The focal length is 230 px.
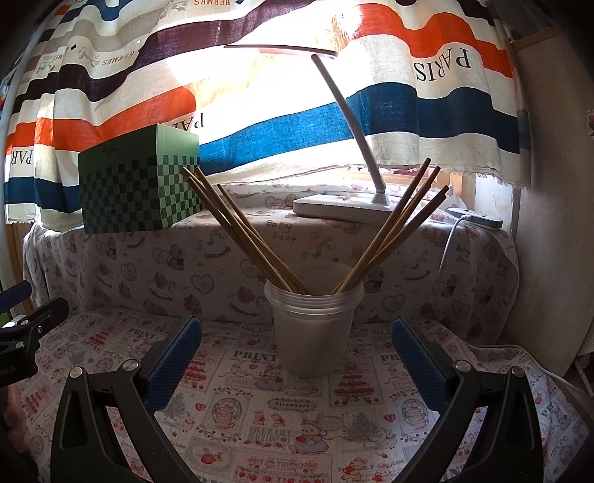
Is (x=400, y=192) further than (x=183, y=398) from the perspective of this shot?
Yes

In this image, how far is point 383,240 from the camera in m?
0.177

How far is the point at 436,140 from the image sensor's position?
26.8cm

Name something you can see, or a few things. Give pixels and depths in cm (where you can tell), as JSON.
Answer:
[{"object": "white cable", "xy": [449, 238]}, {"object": "translucent plastic cup", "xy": [313, 327], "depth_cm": 19.2}, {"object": "white desk lamp", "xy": [341, 204], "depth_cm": 26.5}]

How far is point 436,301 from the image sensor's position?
291 millimetres

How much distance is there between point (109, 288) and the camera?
11.63 inches

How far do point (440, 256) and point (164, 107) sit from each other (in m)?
0.512

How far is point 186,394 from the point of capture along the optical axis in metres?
0.177

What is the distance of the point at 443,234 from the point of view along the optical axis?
262 millimetres

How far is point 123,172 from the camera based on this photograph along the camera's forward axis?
0.217 m

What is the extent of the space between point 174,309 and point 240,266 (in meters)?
0.138

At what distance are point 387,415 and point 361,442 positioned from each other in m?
0.039

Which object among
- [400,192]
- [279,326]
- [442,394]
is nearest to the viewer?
[442,394]

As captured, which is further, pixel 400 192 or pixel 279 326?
pixel 400 192

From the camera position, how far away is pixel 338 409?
172 mm

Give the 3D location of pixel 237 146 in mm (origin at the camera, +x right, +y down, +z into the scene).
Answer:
(-102, -177, 349)

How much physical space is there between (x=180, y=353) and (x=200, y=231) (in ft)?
0.687

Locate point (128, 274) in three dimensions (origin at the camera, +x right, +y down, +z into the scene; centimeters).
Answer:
(-26.5, 3.6, 28.5)
